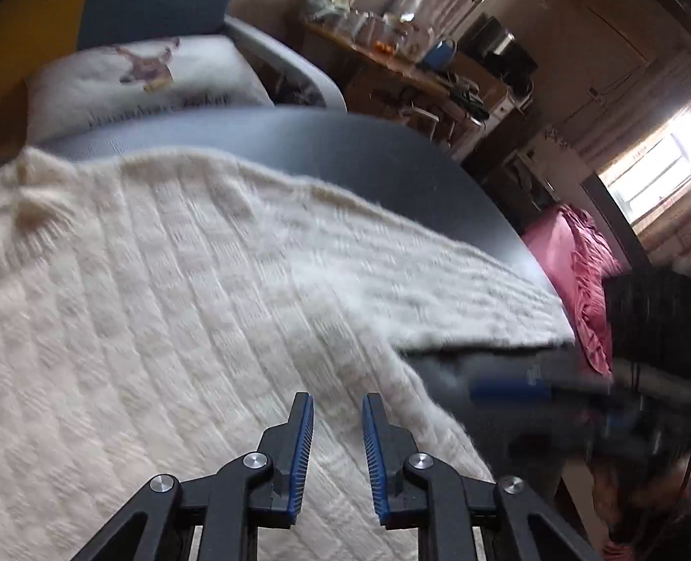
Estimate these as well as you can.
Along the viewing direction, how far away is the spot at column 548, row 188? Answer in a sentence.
I'd say 2.139m.
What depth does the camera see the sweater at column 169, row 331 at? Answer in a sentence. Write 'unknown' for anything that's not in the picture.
That's 0.127m.
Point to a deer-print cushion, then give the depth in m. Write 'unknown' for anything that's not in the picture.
column 144, row 86, 0.376m
